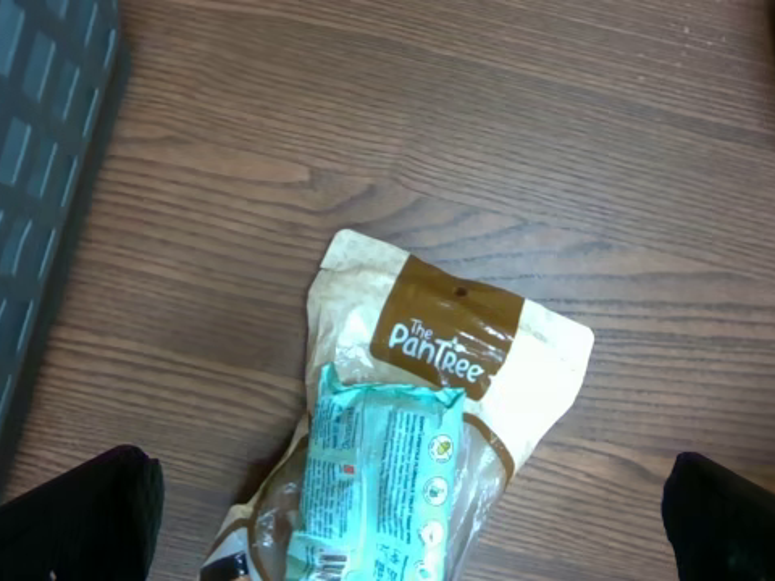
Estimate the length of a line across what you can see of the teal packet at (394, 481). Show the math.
Physical span ≈ 7.0 cm
Endpoints: (305, 471), (452, 488)
Span in pixels = √((452 − 305)² + (488 − 471)²) = 148 px
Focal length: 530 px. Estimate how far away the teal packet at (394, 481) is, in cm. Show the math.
Depth = focal length × physical span ÷ span in pixels = 530 × 7.0 ÷ 148 = 25.1 cm
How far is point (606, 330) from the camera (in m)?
0.315
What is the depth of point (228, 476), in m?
0.295
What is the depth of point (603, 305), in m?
0.316
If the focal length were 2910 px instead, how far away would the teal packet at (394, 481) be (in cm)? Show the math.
Depth = focal length × physical span ÷ span in pixels = 2910 × 7.0 ÷ 148 = 137.6 cm
